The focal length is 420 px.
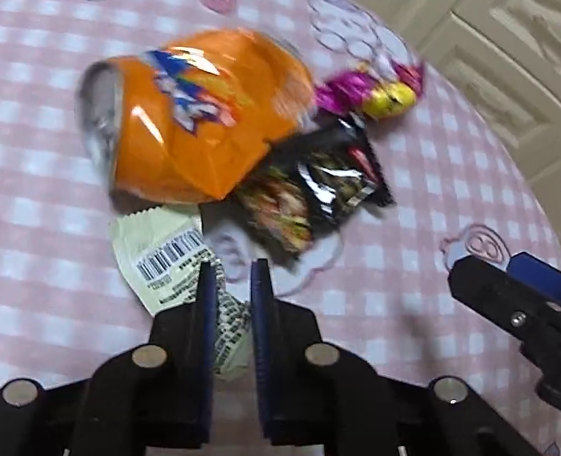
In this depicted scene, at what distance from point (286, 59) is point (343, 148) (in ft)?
0.18

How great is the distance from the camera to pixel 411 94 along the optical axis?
209 mm

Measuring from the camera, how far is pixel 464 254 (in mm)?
236

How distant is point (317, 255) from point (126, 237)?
9.4cm

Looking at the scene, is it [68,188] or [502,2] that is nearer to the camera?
[68,188]

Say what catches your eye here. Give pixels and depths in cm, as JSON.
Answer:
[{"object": "orange wrapper", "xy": [199, 116], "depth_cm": 15.1}]

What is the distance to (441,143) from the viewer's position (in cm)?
25.7

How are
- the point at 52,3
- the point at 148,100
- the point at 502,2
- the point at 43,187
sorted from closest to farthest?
the point at 148,100
the point at 43,187
the point at 52,3
the point at 502,2

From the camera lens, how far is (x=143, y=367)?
71 millimetres

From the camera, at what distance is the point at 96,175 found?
174mm

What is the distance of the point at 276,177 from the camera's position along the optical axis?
0.19 m

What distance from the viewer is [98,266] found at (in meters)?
0.16

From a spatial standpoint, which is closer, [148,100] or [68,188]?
[148,100]

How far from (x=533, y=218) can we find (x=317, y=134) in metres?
0.18

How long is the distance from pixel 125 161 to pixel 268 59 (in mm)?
84

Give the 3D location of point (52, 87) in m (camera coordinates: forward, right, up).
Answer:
(0.176, -0.113, 0.068)

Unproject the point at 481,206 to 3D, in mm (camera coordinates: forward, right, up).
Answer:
(254, 133, 10)

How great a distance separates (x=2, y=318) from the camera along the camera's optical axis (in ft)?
0.46
